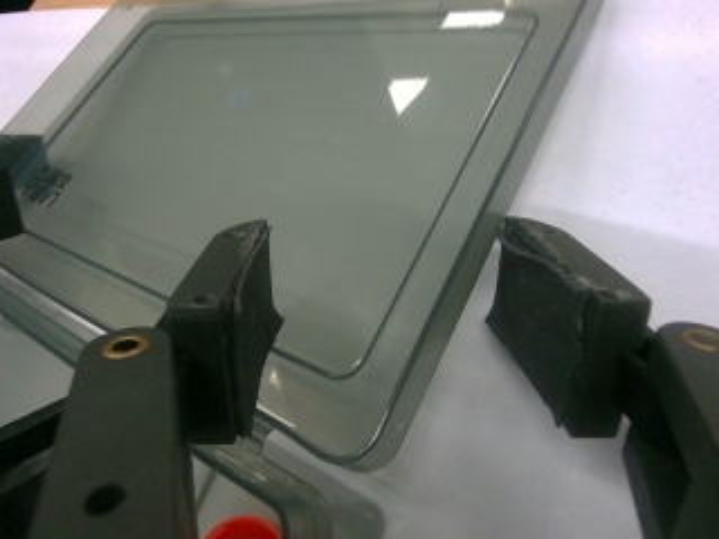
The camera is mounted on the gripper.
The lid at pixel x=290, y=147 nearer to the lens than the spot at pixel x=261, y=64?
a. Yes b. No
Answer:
a.
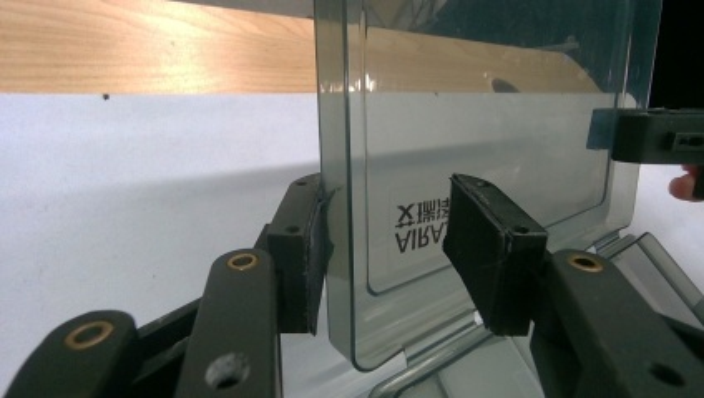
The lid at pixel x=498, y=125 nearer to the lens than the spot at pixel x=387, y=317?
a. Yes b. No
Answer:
b.
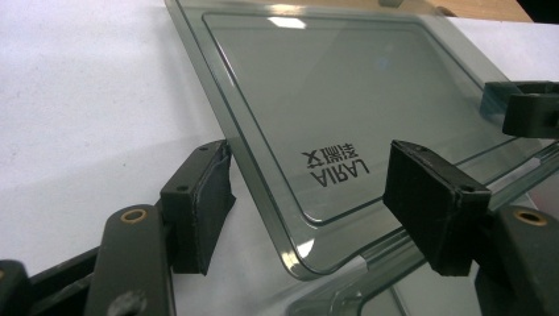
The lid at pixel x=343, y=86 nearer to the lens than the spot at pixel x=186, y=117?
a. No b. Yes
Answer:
a.
